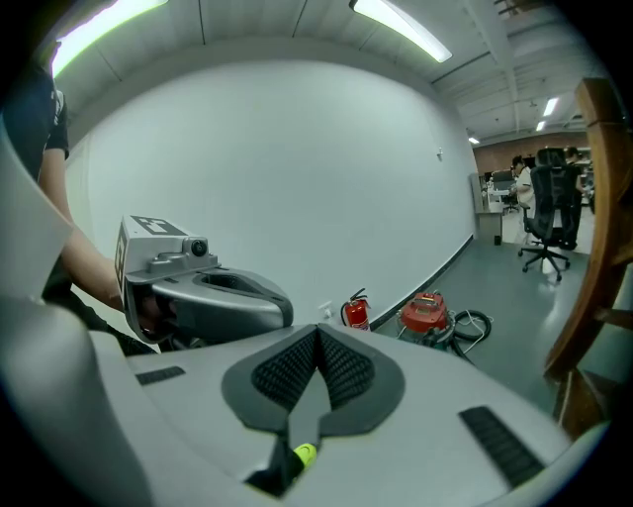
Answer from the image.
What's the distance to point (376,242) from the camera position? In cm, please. About 96.0 cm
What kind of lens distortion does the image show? Strong fisheye distortion with dark corners
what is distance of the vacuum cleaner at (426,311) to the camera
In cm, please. About 56.4 cm
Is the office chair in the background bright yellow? No, the office chair is black.
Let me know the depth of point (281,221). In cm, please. About 73.8 cm
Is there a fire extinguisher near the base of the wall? Yes, a red one
